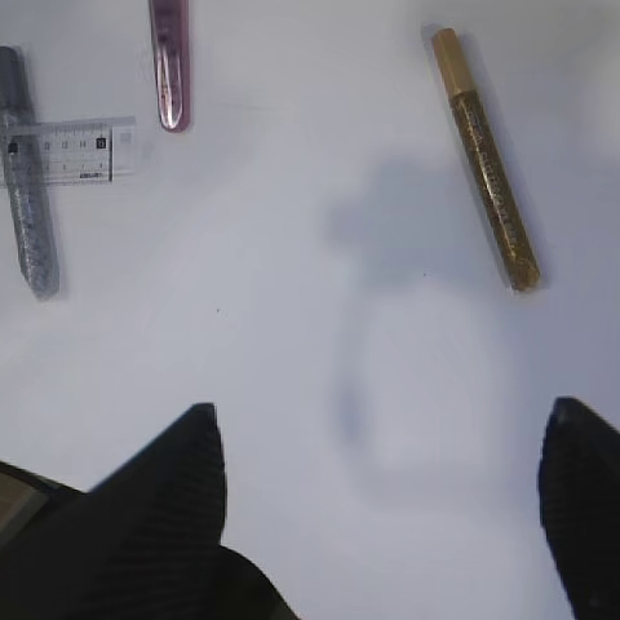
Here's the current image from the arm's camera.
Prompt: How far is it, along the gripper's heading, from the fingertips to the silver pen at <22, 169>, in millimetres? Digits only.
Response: 217

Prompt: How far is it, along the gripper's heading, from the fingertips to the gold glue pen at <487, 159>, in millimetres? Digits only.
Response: 192

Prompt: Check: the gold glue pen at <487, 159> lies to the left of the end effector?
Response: Nope.

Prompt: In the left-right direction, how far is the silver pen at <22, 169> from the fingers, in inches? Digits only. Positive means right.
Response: -6.8

